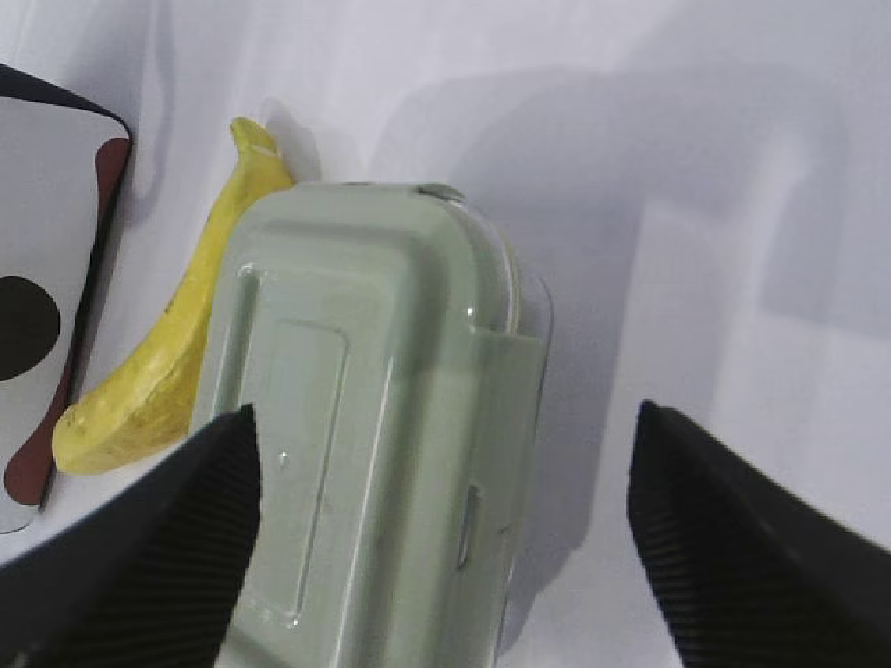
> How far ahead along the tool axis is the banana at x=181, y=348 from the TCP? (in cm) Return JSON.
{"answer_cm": 12.7}
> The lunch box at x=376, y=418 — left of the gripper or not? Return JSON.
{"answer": true}
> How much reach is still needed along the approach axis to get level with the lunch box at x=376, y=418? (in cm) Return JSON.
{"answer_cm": 3.0}
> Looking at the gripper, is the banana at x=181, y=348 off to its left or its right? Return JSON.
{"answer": "left"}
